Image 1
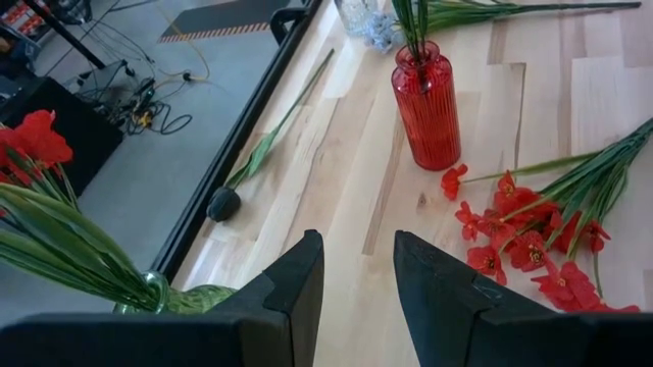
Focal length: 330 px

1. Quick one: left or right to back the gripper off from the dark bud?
right
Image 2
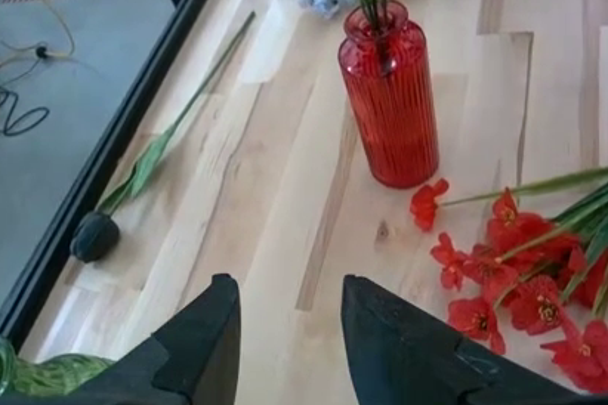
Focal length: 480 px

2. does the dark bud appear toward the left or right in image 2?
left
